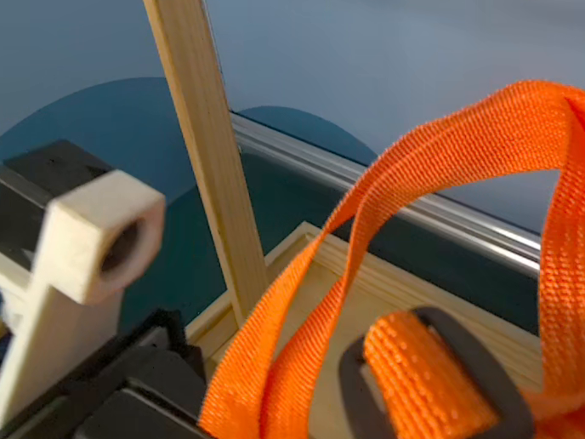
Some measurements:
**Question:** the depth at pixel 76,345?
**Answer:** 9.3 in.

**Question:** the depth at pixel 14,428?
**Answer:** 8.8 in.

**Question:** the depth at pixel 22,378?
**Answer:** 8.8 in.

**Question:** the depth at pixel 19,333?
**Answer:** 8.6 in.

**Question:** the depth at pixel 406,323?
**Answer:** 3.9 in.

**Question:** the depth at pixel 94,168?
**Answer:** 8.6 in.

